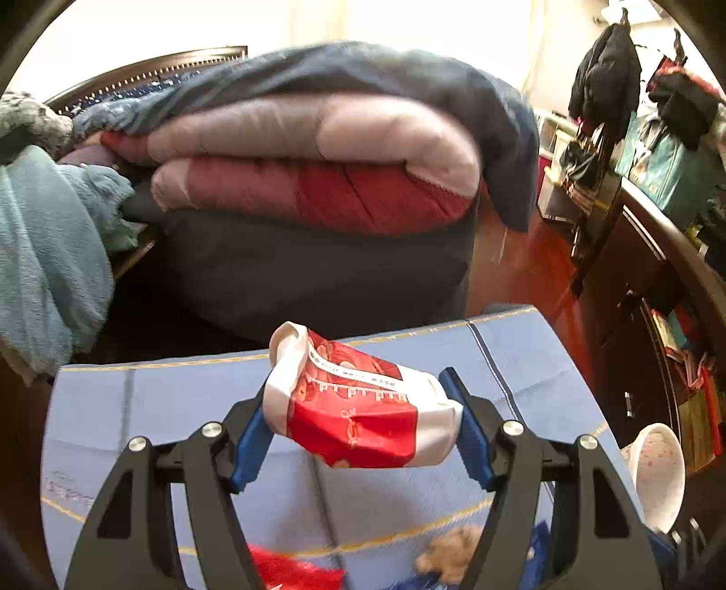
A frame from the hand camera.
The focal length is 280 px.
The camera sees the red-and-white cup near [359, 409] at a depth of 9 centimeters.
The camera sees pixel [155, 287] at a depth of 52 centimeters.
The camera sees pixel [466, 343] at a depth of 25 centimeters.
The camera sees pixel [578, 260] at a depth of 127 centimeters.
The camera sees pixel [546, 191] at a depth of 155 centimeters.
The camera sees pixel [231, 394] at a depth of 19 centimeters.
